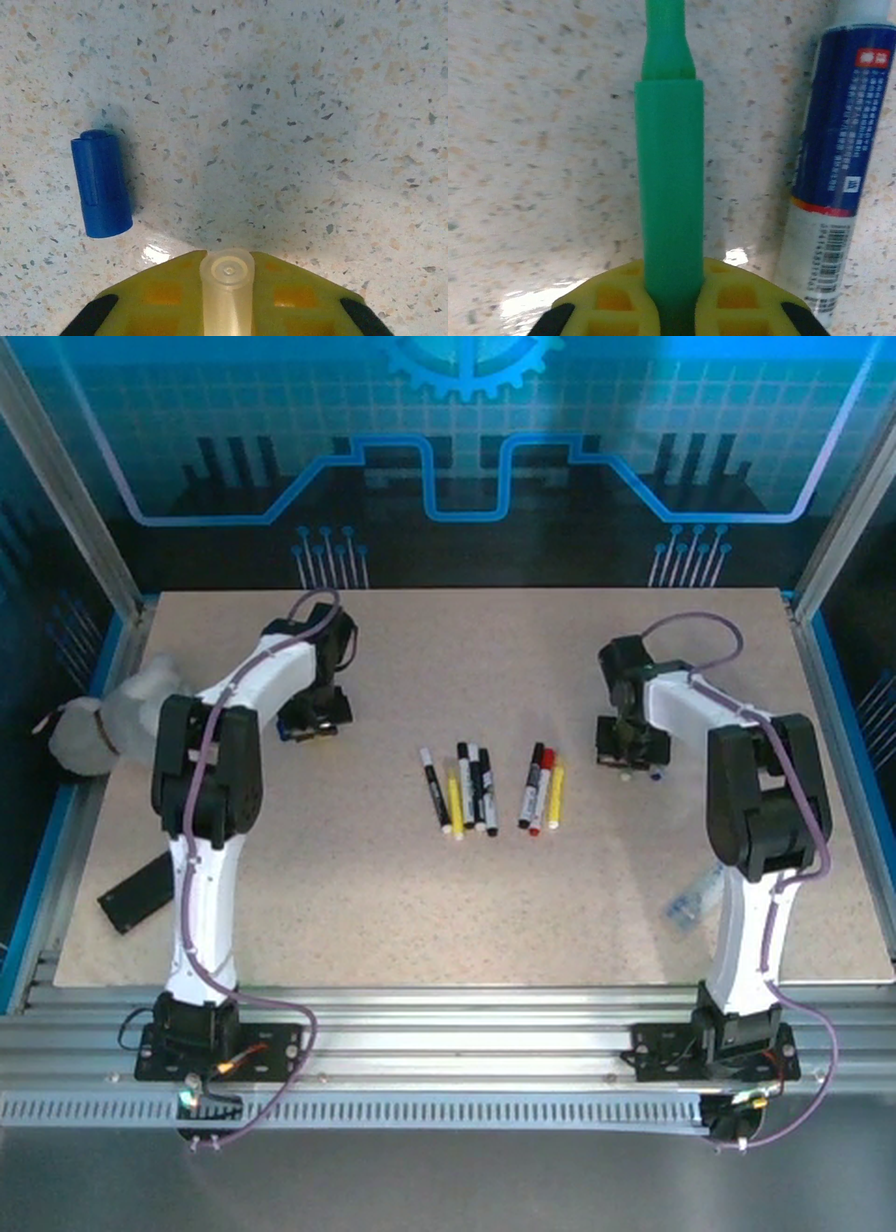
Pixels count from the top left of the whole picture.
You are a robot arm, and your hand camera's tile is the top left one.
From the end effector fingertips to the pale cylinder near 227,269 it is 0.012 m.
